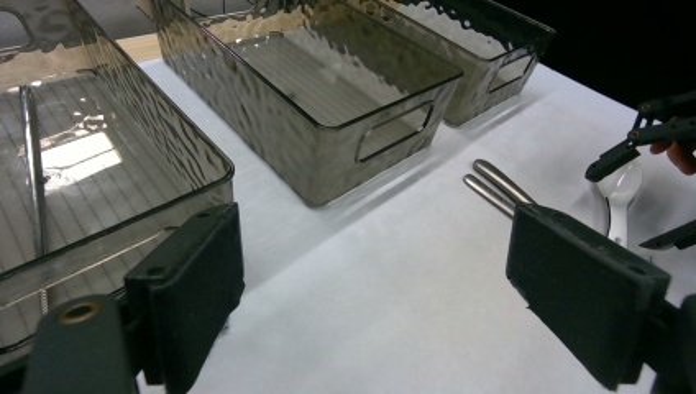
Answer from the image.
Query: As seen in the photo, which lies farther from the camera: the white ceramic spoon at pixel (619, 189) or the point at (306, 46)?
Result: The point at (306, 46).
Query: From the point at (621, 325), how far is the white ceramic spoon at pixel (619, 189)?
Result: 13.5 in.
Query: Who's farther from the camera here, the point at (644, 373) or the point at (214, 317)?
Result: The point at (644, 373).
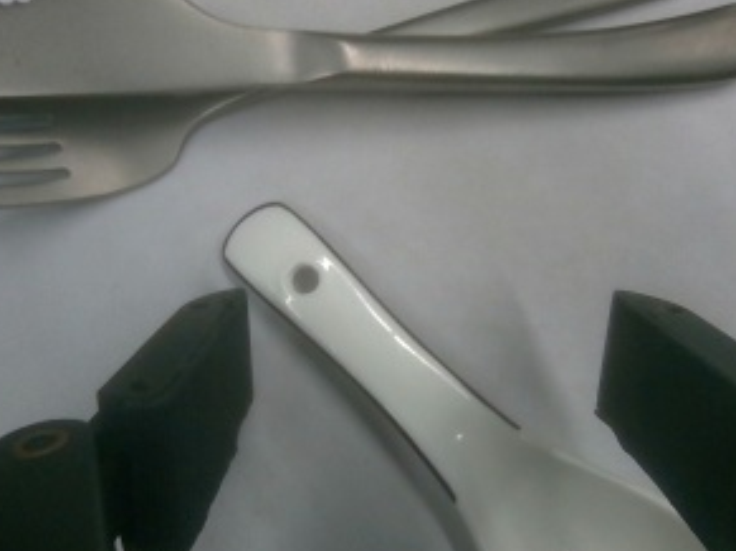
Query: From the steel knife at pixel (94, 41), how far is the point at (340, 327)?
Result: 2.8 in.
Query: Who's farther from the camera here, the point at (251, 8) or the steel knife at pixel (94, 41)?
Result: The point at (251, 8).
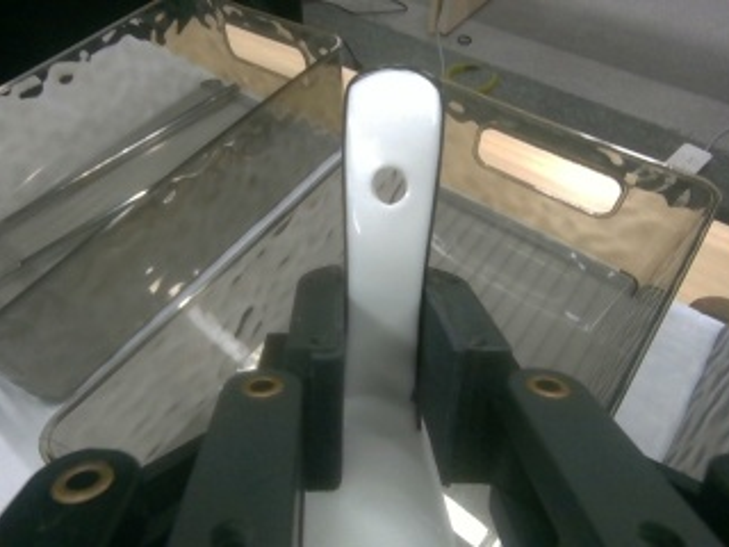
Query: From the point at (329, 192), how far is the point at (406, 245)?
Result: 6.6 in.
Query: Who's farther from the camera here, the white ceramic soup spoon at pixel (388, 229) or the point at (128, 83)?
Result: The point at (128, 83).
